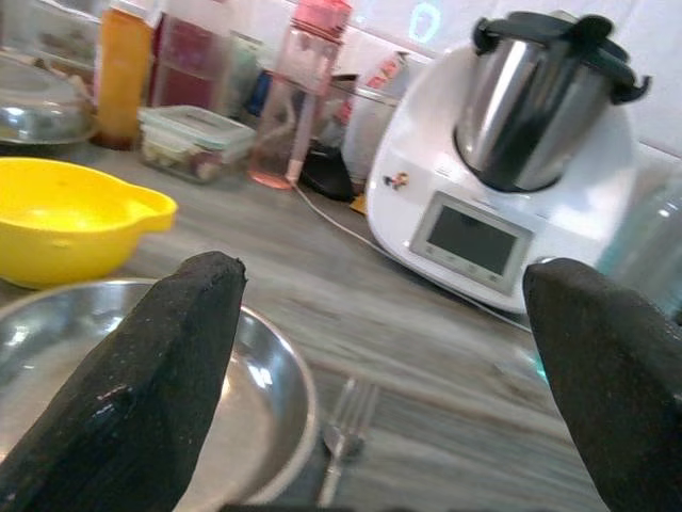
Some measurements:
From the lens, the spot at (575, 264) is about 92 millimetres away.
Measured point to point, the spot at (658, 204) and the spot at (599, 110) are 197 millimetres apart.
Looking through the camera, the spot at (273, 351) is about 242 millimetres away.
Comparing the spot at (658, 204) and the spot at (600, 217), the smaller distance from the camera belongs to the spot at (658, 204).
